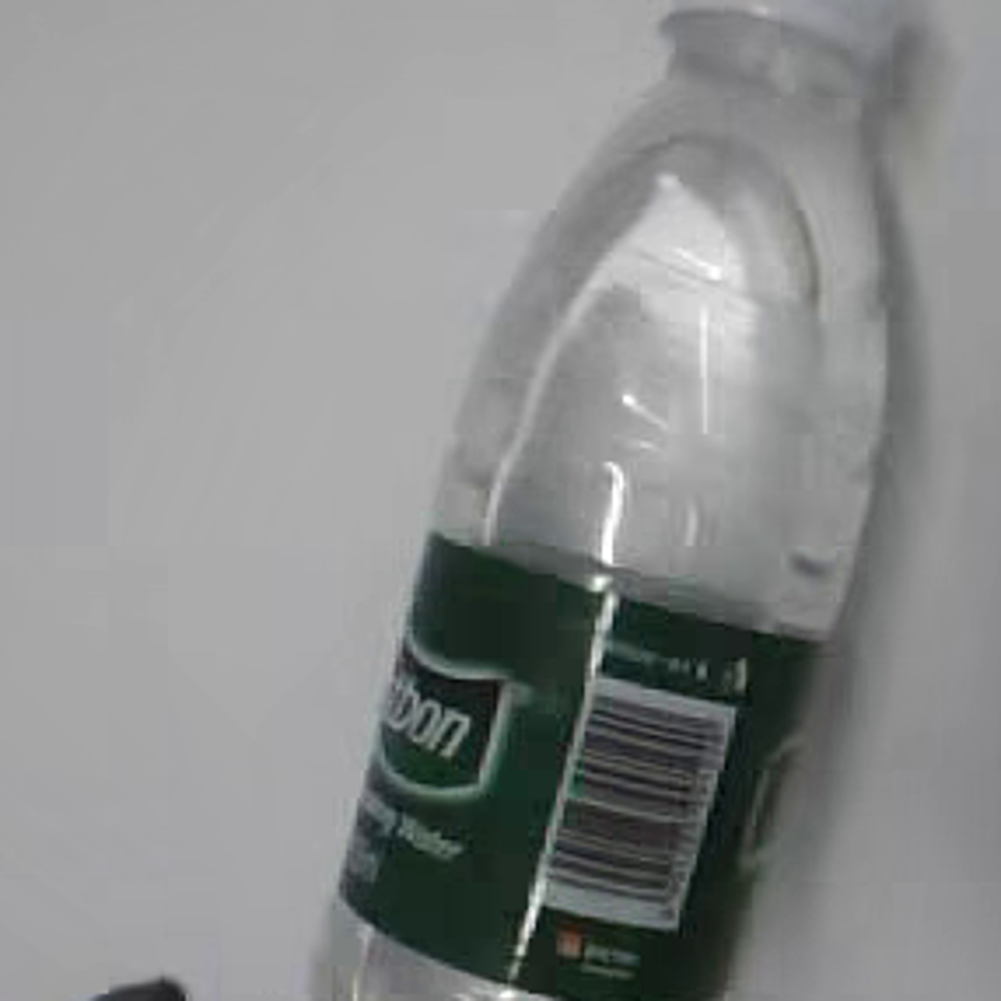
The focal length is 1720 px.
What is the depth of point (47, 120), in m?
0.313
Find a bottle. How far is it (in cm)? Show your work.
Pixel: (663, 460)
Endpoints: (446, 471), (842, 588)
Span in the image = sqrt((842 - 446)**2 + (588 - 471)**2) = 413 px
Physical span ~ 5.9 cm
Depth = focal length * physical span / span in the image = 1720 * 5.9 / 413 = 24.6 cm
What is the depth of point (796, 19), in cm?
24.0
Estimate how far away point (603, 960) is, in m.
0.230
